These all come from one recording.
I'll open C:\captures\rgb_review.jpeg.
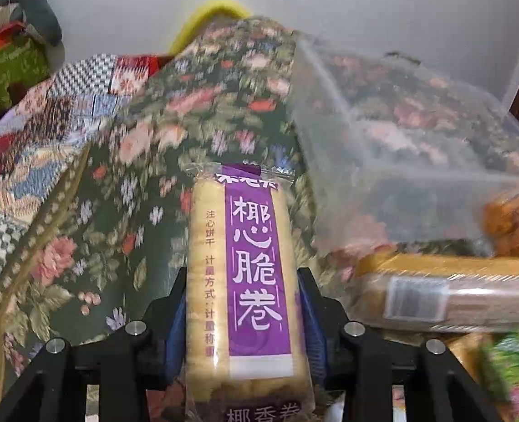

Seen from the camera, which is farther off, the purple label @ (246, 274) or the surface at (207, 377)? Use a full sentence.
Comparing the purple label @ (246, 274) with the surface at (207, 377), the object at greater depth is the purple label @ (246, 274).
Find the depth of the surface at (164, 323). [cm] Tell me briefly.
The depth of the surface at (164, 323) is 8.0 cm.
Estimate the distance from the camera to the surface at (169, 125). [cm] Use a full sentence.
The surface at (169, 125) appears at a camera distance of 24.0 cm.
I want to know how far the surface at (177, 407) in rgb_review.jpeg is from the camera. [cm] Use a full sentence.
The picture puts the surface at (177, 407) in rgb_review.jpeg at a depth of 10.4 cm.
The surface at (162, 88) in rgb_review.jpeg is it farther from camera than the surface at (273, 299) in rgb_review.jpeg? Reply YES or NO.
YES
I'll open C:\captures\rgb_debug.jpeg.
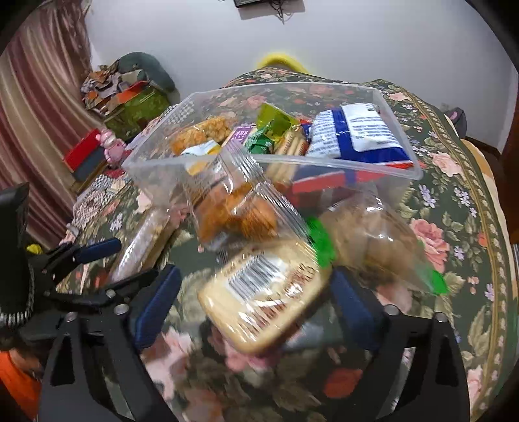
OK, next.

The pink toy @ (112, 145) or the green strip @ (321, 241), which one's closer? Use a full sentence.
Of the green strip @ (321, 241) and the pink toy @ (112, 145), the camera is closer to the green strip.
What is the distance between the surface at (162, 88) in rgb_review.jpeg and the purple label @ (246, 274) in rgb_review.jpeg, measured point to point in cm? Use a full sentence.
Measured point to point, the surface at (162, 88) in rgb_review.jpeg and the purple label @ (246, 274) in rgb_review.jpeg are 33.9 cm apart.
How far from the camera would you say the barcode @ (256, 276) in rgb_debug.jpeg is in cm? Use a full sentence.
The barcode @ (256, 276) in rgb_debug.jpeg lies at roughly 11.3 cm from the camera.
